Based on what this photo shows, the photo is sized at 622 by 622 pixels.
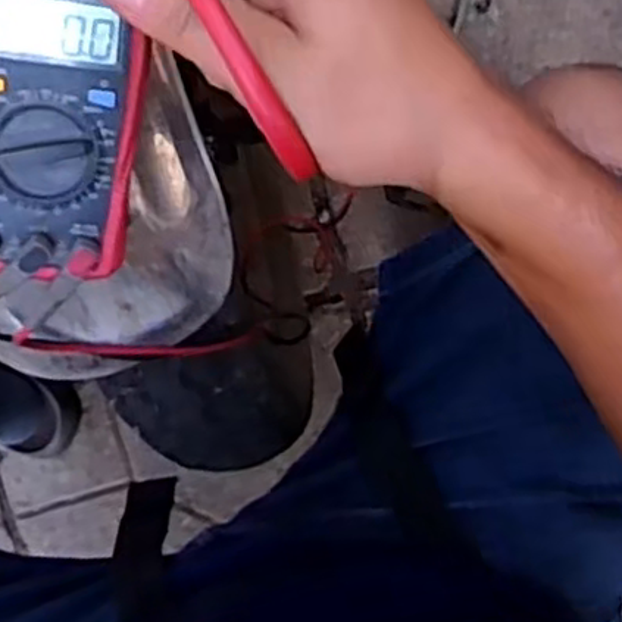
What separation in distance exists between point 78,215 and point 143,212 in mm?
43

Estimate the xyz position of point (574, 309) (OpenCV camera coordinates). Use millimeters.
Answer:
(96, -1, 340)

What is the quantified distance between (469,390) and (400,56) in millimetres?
280

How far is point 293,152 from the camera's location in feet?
0.969

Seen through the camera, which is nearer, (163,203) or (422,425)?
(163,203)

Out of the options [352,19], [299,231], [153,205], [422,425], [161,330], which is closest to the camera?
[352,19]

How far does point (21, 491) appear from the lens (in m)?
0.994

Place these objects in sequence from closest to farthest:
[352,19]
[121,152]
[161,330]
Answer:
[352,19] < [121,152] < [161,330]

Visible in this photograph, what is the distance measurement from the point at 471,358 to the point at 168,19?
0.306 m

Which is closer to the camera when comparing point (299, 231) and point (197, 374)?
point (197, 374)

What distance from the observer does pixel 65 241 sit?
40.0 cm

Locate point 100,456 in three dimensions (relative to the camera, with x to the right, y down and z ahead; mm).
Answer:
(-219, 152, 989)

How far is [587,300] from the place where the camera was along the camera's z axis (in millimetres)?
332

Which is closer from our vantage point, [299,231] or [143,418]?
[143,418]

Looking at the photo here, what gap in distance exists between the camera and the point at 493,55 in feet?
3.182

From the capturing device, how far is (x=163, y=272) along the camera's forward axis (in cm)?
45.8

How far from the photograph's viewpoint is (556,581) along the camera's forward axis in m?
0.517

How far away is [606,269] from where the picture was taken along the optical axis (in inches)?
12.62

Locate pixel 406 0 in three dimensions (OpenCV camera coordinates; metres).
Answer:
(0.030, -0.097, 0.292)

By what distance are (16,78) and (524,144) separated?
20.0 cm

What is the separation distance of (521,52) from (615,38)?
0.101 metres

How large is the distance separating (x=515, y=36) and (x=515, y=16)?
0.019 metres

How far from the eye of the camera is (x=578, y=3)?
96.9cm
